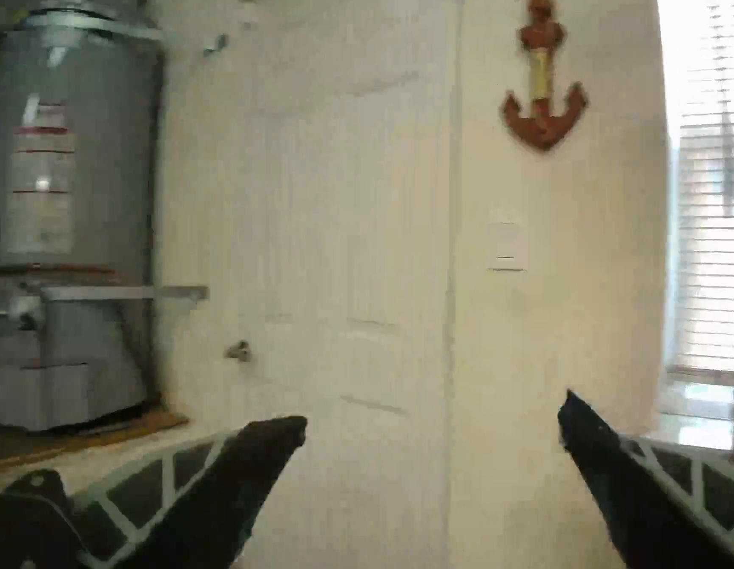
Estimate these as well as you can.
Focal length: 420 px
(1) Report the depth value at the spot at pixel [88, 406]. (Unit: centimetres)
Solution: 125.6cm.
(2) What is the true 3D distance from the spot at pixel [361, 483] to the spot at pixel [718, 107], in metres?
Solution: 1.153m.
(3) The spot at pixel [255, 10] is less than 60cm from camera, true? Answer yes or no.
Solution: No.
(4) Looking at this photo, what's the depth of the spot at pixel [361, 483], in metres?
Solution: 1.060m.
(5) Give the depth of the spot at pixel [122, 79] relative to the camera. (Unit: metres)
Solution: 1.411m.
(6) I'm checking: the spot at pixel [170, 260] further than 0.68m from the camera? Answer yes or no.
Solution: Yes.
